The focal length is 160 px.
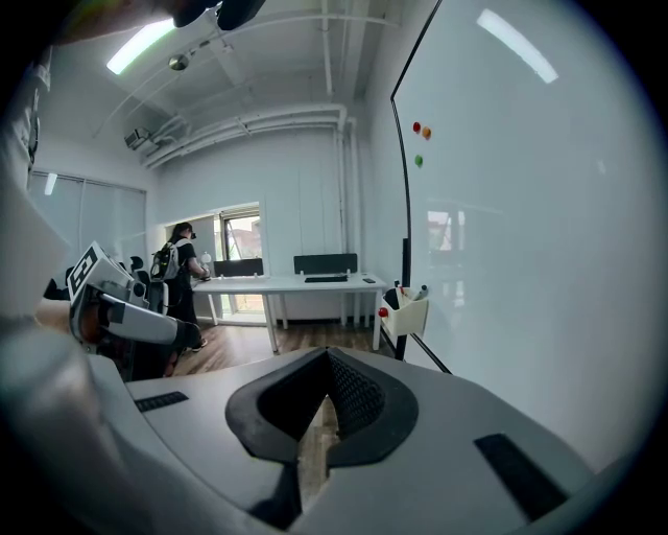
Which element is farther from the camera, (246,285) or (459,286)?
(246,285)

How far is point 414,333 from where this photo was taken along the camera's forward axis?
0.466 meters

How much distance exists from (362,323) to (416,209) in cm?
193.8

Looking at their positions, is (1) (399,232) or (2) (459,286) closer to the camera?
(2) (459,286)

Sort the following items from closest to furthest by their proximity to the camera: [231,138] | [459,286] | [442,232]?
[459,286]
[442,232]
[231,138]

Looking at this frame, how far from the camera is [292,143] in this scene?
183.5 centimetres

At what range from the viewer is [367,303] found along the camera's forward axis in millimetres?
2064

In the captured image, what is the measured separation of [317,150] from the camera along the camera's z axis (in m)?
1.859

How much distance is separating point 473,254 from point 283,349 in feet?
6.096

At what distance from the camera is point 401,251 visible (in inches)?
51.01

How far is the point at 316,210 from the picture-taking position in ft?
6.481

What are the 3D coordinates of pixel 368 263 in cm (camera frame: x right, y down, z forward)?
(46.8, -7.6, 202.6)

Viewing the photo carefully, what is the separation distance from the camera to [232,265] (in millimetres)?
1962

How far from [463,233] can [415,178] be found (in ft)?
0.806

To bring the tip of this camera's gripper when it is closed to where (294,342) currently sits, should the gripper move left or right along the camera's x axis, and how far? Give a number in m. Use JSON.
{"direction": "left", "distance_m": 0.448}

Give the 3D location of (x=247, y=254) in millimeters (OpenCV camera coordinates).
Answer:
(-1322, -237, 2277)

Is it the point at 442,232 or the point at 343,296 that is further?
the point at 343,296

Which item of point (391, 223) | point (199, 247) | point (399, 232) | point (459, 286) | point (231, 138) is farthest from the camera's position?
point (199, 247)

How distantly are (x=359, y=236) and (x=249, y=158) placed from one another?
6.374 feet

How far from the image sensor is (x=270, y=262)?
2.056 metres

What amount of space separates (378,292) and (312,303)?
1.016 m

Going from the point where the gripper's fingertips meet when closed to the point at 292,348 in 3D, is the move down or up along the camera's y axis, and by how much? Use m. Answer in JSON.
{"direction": "down", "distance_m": 0.835}

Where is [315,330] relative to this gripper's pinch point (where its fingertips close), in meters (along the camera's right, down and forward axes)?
(-0.223, 0.757, 1.907)

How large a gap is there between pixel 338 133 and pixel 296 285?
6.795 ft

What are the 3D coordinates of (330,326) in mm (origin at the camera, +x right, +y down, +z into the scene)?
(-37, 782, 2102)

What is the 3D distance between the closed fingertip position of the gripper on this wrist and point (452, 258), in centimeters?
32.9

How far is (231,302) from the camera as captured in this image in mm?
2346
